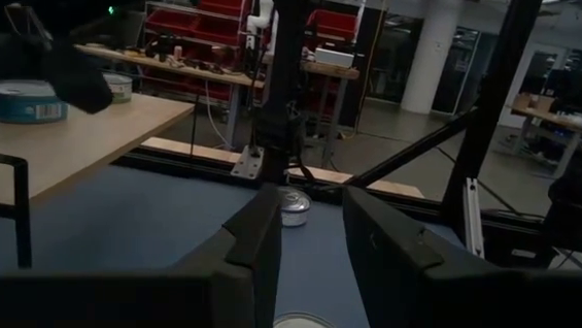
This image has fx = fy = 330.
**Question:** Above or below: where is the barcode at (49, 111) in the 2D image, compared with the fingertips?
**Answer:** Above.

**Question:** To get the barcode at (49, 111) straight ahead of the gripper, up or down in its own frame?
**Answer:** Down.

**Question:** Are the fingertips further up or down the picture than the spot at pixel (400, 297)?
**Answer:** Up.

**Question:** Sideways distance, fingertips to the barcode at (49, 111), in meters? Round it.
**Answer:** 0.29 meters left.

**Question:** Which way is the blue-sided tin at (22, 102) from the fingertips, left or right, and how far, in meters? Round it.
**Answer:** 0.30 meters left.

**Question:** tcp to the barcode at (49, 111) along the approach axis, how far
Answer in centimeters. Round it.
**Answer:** Approx. 28 centimeters.

